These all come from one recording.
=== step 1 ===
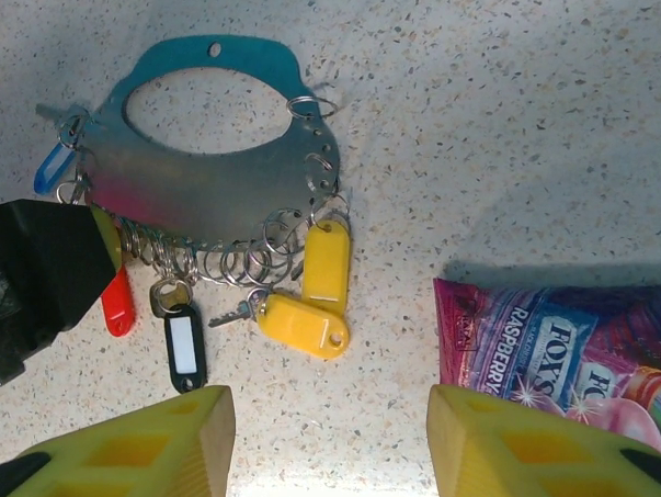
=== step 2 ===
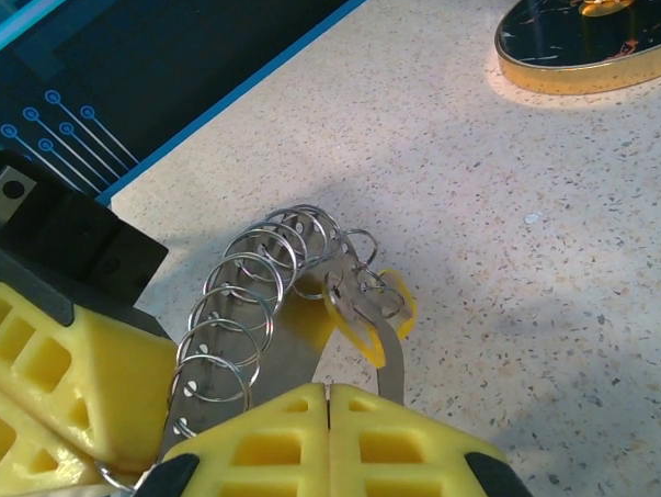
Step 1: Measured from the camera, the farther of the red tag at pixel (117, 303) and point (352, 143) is the red tag at pixel (117, 303).
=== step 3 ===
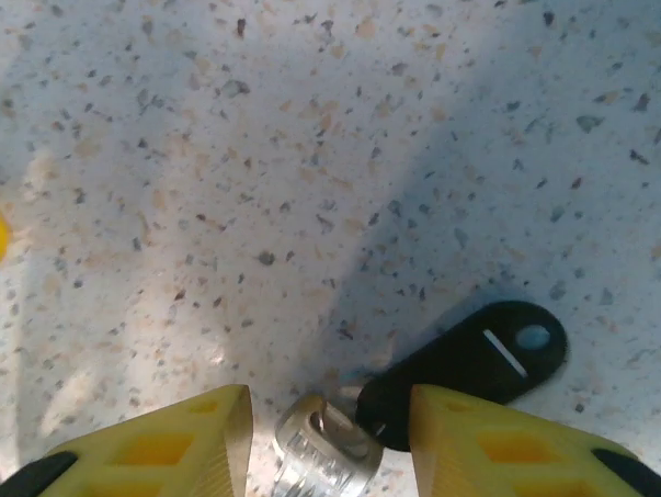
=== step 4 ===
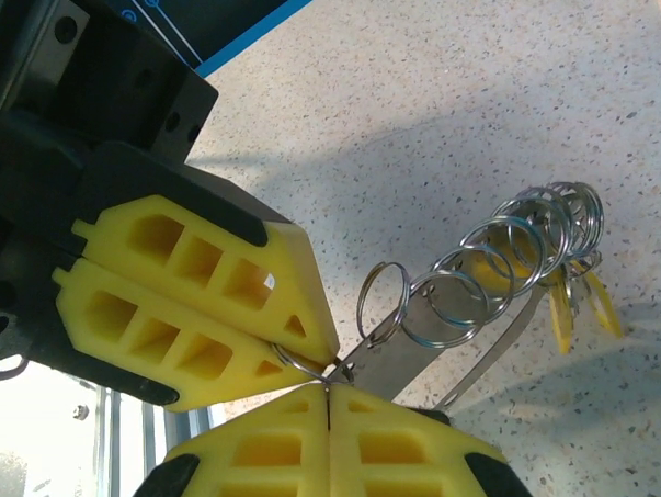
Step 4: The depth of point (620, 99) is 254 mm.
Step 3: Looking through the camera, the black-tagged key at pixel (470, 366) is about 90 mm away.
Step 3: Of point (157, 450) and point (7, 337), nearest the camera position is point (157, 450).
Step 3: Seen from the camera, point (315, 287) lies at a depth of 96 mm.
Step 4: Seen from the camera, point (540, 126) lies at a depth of 270 mm.
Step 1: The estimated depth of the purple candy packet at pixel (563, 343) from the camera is 142 mm.
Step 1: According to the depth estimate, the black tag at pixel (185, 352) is 225 mm from the camera.
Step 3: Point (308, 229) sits 94 mm from the camera.
